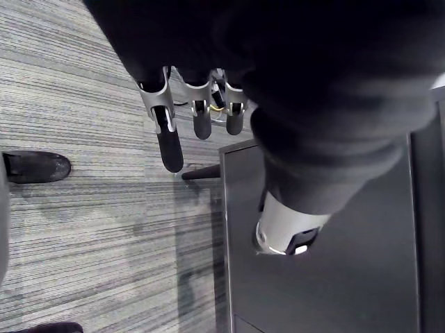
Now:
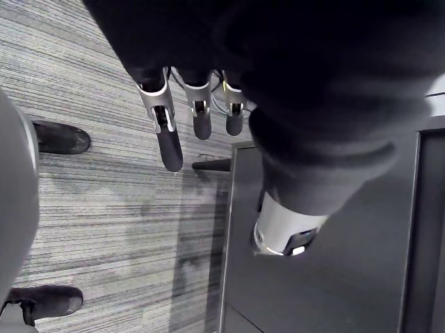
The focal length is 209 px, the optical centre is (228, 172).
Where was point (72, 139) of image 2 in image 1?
[51, 166]
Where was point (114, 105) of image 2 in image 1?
[92, 125]
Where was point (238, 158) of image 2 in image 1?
[226, 163]
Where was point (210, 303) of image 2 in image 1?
[219, 317]
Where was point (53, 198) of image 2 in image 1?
[38, 230]
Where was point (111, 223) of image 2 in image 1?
[103, 248]
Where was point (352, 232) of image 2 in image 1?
[353, 224]
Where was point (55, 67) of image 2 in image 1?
[25, 94]
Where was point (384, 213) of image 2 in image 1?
[383, 200]
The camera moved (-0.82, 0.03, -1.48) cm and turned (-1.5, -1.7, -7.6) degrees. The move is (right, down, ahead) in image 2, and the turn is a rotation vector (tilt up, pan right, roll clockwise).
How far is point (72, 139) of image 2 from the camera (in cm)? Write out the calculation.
In image 1: (51, 166)
Lens distortion: small
Without the rotation = (51, 166) rotated by (1.5, 1.7, 7.6) degrees = (64, 138)
Disparity in x = 64 − 72 = -8 px, too small to triangulate
Estimated depth ≈ 45.3 cm
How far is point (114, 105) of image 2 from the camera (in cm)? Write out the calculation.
In image 1: (92, 125)
Lens distortion: small
Without the rotation = (92, 125) rotated by (1.5, 1.7, 7.6) degrees = (107, 103)
Disparity in x = 107 − 114 = -7 px, too small to triangulate
Estimated depth ≈ 53.2 cm
